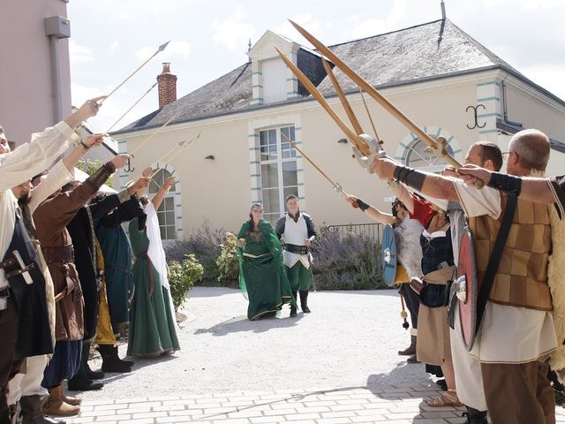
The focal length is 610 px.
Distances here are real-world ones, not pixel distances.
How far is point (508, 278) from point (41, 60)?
271 inches

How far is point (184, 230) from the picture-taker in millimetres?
18516

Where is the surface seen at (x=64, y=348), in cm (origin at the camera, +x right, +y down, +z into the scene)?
(-152, 95, 427)

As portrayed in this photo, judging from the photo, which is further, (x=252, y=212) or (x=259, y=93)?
(x=259, y=93)

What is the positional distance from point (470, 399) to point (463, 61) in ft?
40.5

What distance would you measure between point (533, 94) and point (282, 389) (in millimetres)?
13814

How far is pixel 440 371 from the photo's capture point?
475cm

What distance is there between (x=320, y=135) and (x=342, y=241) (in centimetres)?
340

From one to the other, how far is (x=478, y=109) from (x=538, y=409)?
11.9 metres

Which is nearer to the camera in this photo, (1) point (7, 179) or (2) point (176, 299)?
(1) point (7, 179)

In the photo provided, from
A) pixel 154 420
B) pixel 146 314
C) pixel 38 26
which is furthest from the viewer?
pixel 38 26

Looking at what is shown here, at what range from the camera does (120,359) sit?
6.14 meters

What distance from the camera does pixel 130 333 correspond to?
20.7ft

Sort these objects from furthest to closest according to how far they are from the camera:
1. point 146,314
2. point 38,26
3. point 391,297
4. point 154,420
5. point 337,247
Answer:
point 337,247
point 391,297
point 38,26
point 146,314
point 154,420

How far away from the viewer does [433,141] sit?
2.95m

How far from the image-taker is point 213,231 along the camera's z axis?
58.4 ft

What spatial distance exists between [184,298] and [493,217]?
20.3ft

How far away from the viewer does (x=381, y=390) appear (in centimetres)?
498

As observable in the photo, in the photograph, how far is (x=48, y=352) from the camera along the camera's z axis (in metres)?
3.46

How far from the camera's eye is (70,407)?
4465 millimetres

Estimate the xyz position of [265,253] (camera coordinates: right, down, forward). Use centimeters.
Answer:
(-25, 62, 898)

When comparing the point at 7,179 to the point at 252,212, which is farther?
the point at 252,212

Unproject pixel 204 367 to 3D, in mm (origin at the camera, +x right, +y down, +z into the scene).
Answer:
(-758, 1503, 5926)
